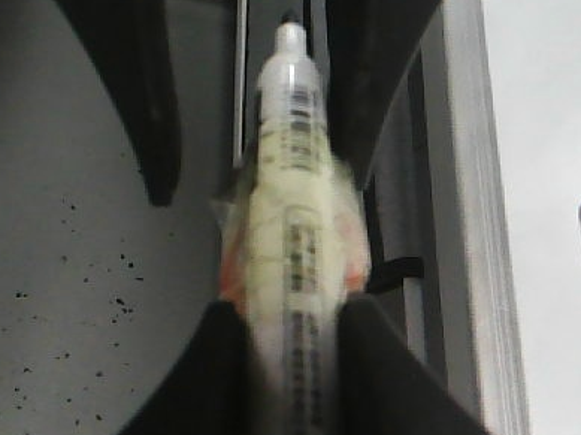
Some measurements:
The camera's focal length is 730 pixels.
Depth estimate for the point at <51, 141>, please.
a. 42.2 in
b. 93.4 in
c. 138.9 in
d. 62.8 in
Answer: a. 42.2 in
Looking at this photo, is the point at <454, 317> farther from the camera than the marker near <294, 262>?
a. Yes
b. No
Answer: a. Yes
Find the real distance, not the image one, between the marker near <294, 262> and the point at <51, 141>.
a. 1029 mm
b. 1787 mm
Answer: a. 1029 mm
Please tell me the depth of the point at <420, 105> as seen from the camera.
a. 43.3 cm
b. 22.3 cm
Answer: a. 43.3 cm
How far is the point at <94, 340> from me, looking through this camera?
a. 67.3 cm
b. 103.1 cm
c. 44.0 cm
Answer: b. 103.1 cm
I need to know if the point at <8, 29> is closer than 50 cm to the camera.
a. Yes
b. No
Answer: b. No
